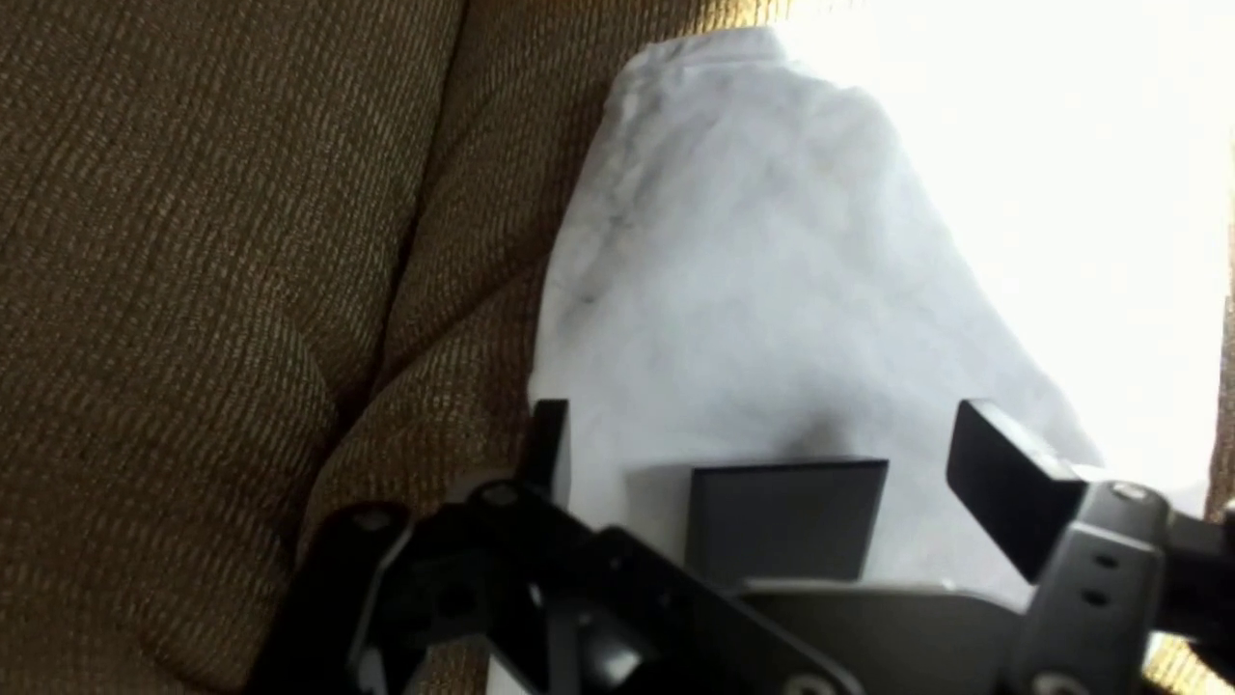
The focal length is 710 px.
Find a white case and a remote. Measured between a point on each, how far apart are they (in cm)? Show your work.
White case: at (733, 270), depth ≈ 19.1 cm
Remote: at (785, 520), depth ≈ 18.2 cm
Gap across the image ≈ 6.6 cm
Depth gap = 19.1 - 18.2 = 0.9 cm
Total distance = √(gap across the image² + depth gap²) = √(6.6² + 0.9²) = 6.7 cm
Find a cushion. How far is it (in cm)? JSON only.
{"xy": [502, 211], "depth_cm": 24.4}
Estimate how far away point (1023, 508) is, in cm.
13.1
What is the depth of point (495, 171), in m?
0.252
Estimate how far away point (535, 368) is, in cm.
19.3
